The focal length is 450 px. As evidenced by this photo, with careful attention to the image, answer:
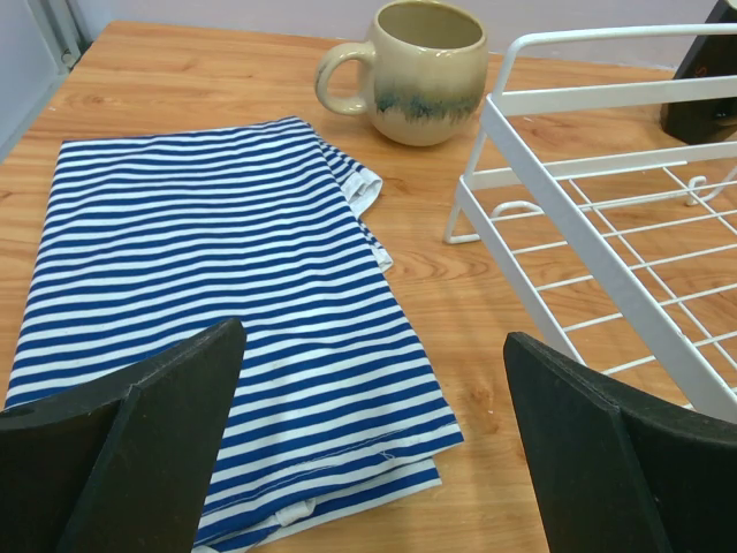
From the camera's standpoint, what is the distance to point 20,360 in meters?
0.22

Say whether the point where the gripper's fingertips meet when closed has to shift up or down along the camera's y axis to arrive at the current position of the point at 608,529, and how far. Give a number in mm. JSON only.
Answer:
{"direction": "down", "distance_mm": 27}

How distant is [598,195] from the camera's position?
0.37 meters

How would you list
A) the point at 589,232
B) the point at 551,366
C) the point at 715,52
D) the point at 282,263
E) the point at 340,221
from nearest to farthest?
the point at 551,366, the point at 589,232, the point at 282,263, the point at 340,221, the point at 715,52

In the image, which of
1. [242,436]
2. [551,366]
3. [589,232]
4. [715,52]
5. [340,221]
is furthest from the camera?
[715,52]

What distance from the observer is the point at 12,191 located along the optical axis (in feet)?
0.99

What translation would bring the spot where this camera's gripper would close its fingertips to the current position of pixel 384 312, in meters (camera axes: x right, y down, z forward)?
(0.006, 0.000, 0.110)

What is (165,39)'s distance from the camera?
0.45 meters

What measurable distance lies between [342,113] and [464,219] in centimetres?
12.7

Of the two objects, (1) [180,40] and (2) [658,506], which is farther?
(1) [180,40]

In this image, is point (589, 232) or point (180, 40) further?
point (180, 40)

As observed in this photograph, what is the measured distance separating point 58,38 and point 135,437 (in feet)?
1.73

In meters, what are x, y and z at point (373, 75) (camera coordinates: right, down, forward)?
(-0.001, -0.150, 0.329)

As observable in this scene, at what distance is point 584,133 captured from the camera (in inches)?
16.70

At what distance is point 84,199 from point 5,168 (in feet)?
0.29

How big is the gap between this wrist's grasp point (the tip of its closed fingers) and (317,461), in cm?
8.8

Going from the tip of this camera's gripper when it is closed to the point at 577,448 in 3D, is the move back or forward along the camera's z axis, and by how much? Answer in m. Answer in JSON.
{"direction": "back", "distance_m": 0.055}

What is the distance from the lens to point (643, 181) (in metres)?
0.38

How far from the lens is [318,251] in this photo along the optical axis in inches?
11.15

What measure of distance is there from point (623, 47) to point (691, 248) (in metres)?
0.30

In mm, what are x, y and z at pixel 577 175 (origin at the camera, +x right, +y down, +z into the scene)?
(136, -71, 302)

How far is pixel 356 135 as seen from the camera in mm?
384

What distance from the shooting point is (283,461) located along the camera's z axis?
0.669 ft

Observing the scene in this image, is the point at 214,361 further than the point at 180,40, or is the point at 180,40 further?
the point at 180,40

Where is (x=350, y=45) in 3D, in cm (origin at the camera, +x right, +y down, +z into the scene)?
(-1.8, -16.7, 31.8)

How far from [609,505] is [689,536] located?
0.71 inches

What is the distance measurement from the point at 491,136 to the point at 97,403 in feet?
0.68
